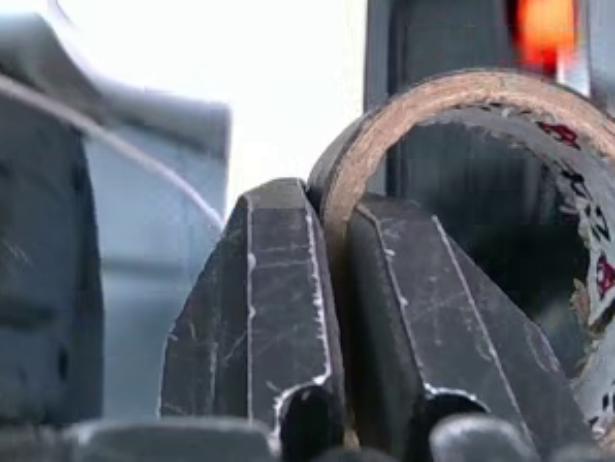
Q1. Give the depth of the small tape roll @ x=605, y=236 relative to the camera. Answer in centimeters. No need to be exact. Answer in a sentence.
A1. From the lens, the small tape roll @ x=605, y=236 is about 11 cm away.

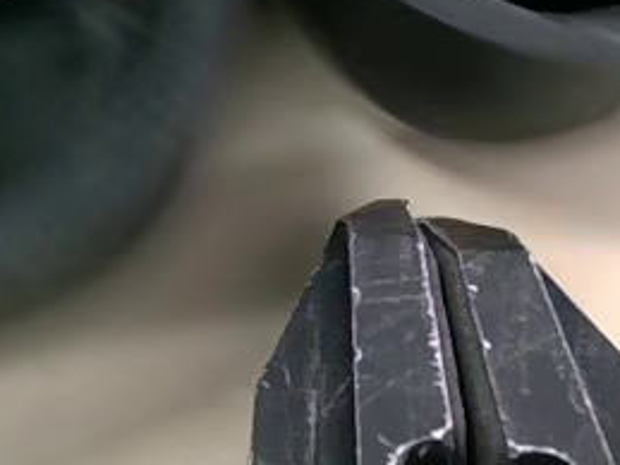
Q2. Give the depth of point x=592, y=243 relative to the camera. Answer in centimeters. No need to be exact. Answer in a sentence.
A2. From the lens, point x=592, y=243 is about 11 cm away.

